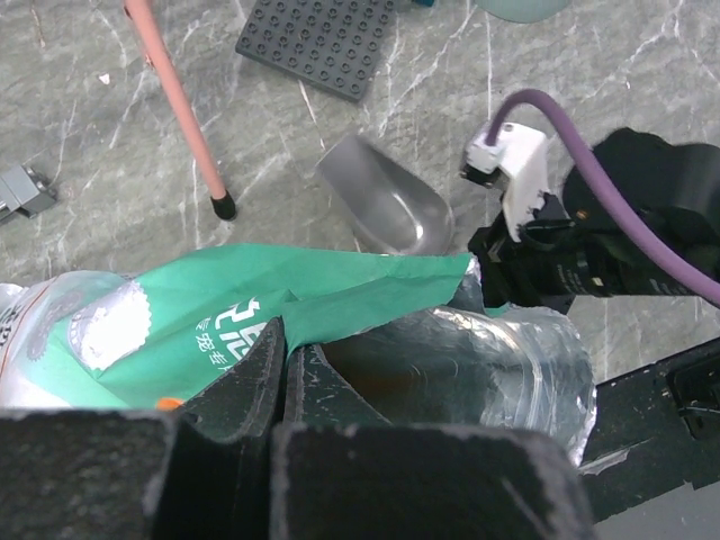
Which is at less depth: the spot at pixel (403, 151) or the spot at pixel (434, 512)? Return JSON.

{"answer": "spot at pixel (434, 512)"}

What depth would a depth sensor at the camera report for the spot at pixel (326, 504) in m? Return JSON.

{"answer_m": 0.030}

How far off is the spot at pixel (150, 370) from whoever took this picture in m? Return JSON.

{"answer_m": 0.159}

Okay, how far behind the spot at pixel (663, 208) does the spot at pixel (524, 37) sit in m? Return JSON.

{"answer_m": 0.289}

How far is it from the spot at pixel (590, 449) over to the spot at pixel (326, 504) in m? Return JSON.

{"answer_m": 0.533}

